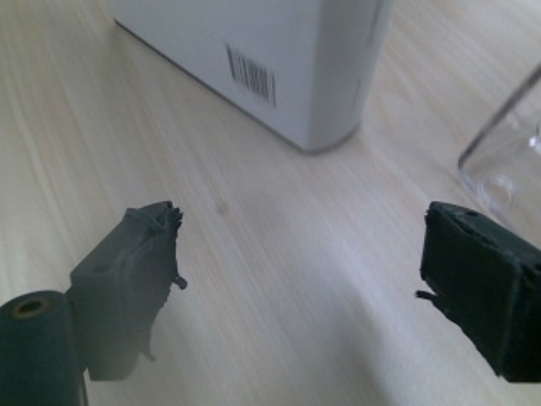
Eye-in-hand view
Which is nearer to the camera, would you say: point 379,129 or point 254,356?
point 254,356
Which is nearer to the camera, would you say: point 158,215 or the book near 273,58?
point 158,215
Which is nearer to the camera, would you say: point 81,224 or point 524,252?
point 524,252
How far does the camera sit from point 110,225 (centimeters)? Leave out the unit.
16.0
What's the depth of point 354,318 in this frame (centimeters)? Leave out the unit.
14.0
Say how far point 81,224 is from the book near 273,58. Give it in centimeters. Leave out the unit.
10.8
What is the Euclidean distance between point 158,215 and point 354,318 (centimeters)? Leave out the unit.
8.9
